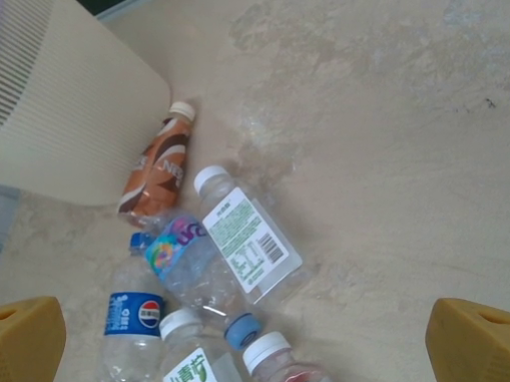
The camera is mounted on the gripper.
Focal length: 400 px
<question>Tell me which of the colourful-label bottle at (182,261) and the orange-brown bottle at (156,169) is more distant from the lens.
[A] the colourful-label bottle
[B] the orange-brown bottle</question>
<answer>B</answer>
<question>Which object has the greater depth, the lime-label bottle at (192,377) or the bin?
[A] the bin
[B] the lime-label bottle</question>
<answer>A</answer>
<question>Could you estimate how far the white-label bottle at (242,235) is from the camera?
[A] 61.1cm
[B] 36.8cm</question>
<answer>B</answer>
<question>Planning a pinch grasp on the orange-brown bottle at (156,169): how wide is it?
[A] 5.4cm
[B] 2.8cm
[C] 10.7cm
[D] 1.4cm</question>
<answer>A</answer>
